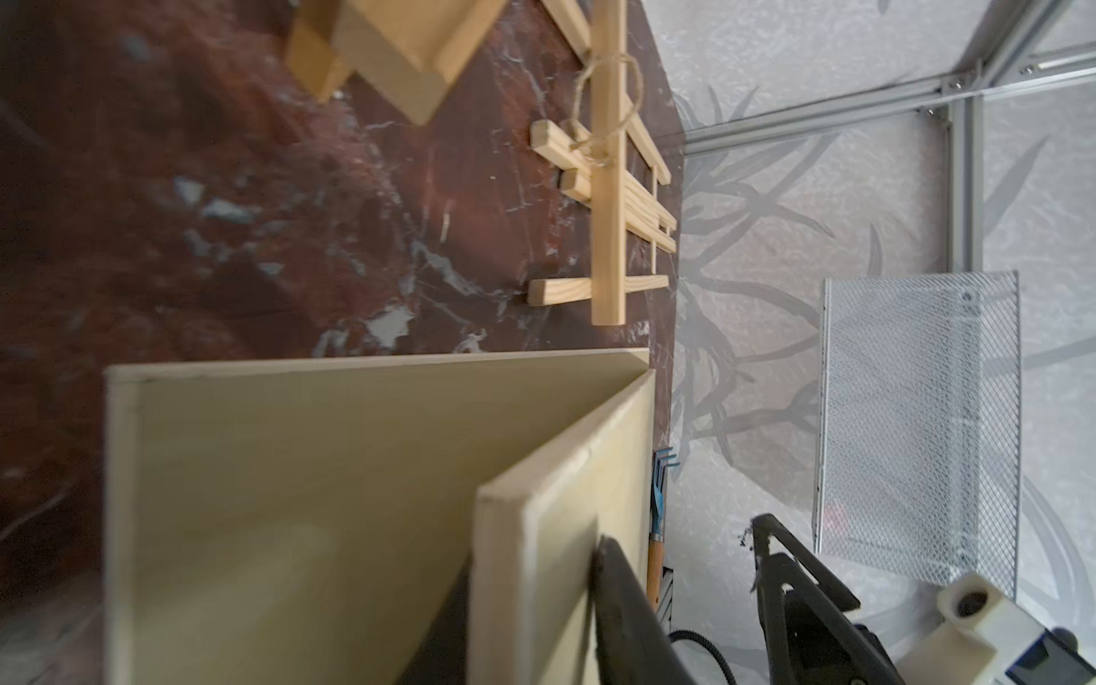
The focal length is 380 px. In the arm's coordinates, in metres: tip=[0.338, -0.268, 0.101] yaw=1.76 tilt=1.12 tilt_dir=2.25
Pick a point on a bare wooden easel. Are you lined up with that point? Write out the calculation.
Bare wooden easel: at (622, 205)
Going straight down, the gripper lands at: (331, 489)
Gap right in the image ≈ 0.194 m
Gap up in the image ≈ 0.138 m
Image right, in the arm's axes = (cos(yaw), sin(yaw)) = (cos(1.76), sin(1.76)) = (-0.188, 0.982)
Image up, in the arm's axes = (-sin(yaw), cos(yaw)) = (-0.982, -0.188)
Move = gap right × image right + gap up × image up = 0.194 × (-0.188, 0.982) + 0.138 × (-0.982, -0.188) = (-0.172, 0.165) m
Target = tip + move = (0.338, -0.268) + (-0.172, 0.165) = (0.166, -0.103) m
Length of the move = √((-0.172)² + 0.165²) = 0.238 m
Lined up (within 0.02 m)? 0.238 ≥ 0.02, so no
